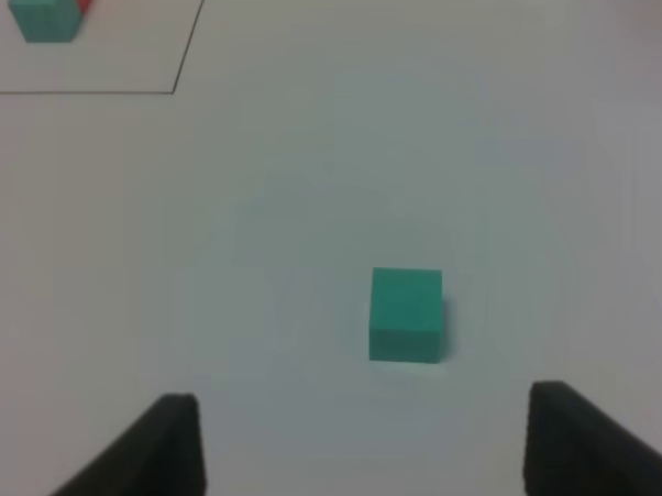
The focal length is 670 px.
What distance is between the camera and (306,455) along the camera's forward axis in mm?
359

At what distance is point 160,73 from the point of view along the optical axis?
1.825 feet

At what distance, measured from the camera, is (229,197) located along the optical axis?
47.2cm

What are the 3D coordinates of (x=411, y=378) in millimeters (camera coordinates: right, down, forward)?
(46, 75, 383)

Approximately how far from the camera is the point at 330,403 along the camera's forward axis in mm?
377

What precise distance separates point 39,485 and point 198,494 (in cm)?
28.5

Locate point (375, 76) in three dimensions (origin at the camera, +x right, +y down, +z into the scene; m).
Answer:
(0.036, -0.139, 0.546)

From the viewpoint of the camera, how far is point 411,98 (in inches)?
20.77

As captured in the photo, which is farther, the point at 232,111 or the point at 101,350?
the point at 232,111

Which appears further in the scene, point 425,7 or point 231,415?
point 425,7

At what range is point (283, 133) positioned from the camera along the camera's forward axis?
20.03 inches

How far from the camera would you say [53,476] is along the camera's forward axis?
35.8 centimetres

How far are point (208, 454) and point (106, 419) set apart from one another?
6.3 centimetres

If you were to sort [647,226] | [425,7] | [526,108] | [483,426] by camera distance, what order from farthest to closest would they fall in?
[425,7], [526,108], [647,226], [483,426]

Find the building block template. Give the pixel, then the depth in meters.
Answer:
(48, 10), 0.562 meters

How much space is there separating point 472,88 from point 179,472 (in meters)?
0.476

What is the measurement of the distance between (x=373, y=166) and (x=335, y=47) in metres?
0.141

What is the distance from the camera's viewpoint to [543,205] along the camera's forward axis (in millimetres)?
456

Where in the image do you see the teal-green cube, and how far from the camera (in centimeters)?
[406,317], 36.7 centimeters
